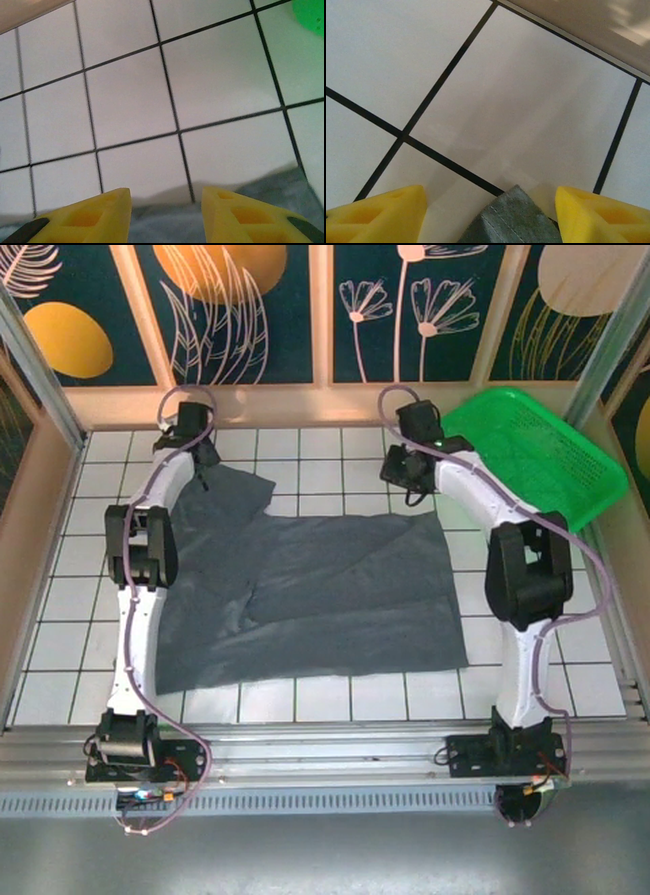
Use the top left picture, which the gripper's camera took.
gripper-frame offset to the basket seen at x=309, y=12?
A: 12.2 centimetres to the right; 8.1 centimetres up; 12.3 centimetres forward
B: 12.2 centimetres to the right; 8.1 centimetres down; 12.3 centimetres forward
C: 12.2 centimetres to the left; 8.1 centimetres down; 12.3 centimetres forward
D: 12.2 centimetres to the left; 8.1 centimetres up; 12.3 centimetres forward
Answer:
A: 12.2 centimetres to the right; 8.1 centimetres up; 12.3 centimetres forward
